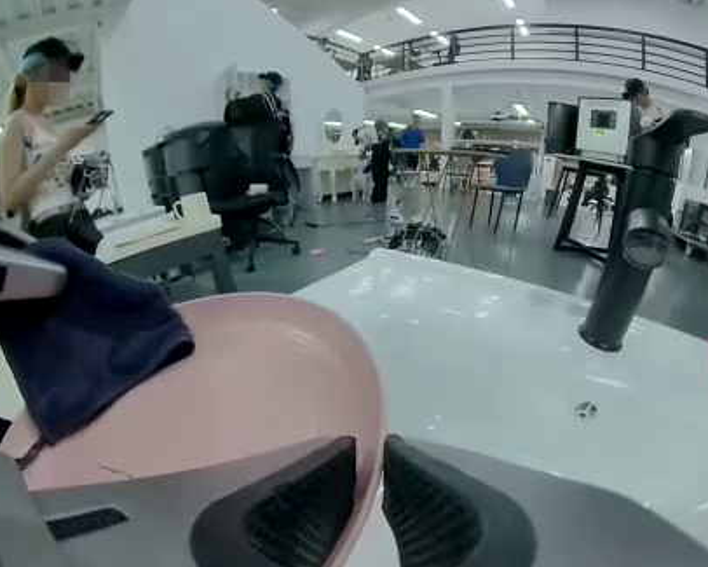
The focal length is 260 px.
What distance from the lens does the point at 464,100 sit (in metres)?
4.471

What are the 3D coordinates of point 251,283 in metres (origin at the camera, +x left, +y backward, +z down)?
(0.631, -1.590, -0.006)

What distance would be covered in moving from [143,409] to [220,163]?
2.164 metres

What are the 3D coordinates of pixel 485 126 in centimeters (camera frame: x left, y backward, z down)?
(-247.3, -439.6, -307.6)

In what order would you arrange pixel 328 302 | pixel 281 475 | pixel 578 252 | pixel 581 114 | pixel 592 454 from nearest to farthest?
pixel 281 475 → pixel 592 454 → pixel 328 302 → pixel 581 114 → pixel 578 252

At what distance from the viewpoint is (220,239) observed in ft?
2.914

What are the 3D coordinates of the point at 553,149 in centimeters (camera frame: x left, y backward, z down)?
(-167.5, -180.4, -119.0)

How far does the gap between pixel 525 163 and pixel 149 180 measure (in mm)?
3528

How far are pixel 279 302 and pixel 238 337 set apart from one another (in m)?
0.042

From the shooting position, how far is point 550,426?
139 millimetres

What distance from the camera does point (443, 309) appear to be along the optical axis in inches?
10.39

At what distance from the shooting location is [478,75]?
4057 mm

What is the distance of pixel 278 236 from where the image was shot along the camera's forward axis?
83.87 inches

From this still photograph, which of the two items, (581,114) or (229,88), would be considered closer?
(581,114)

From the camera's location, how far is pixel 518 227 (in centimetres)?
243.5

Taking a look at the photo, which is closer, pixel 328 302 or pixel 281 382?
pixel 281 382

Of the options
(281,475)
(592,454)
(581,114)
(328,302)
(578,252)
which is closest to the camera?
(281,475)

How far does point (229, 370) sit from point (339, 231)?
244.0 cm

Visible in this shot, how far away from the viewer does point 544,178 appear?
3.658 m

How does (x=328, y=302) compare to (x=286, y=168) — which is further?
(x=286, y=168)

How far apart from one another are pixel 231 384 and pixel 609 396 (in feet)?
0.925

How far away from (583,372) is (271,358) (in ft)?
0.814

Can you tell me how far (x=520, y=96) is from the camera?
3.827 meters
